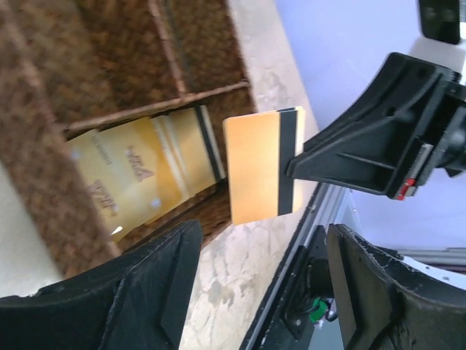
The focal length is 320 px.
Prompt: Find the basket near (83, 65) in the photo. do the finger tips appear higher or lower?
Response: lower

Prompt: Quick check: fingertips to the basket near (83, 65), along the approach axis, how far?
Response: 15.1 cm

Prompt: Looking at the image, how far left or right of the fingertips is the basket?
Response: left by 15.0 cm

